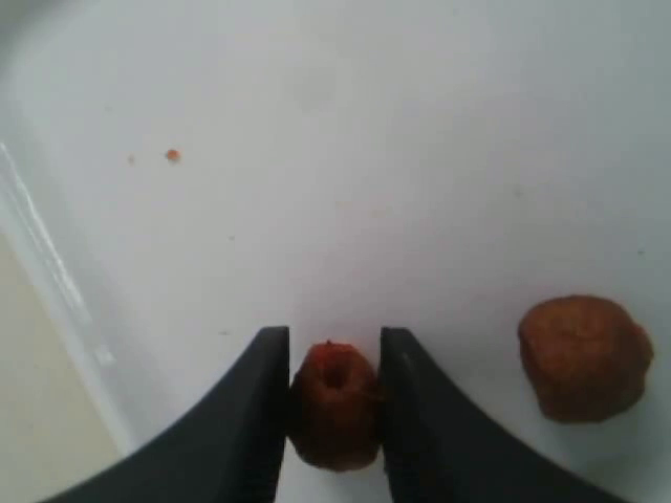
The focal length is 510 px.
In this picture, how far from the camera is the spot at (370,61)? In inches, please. Roughly 4.6 inches
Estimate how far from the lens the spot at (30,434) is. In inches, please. Roughly 6.8 inches
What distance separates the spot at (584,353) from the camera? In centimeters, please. Roughly 9.6 centimeters
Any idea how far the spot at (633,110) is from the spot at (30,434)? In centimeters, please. Roughly 19.7 centimeters
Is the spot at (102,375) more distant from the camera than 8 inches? Nope
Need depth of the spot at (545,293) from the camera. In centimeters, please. Roughly 11.6 centimeters
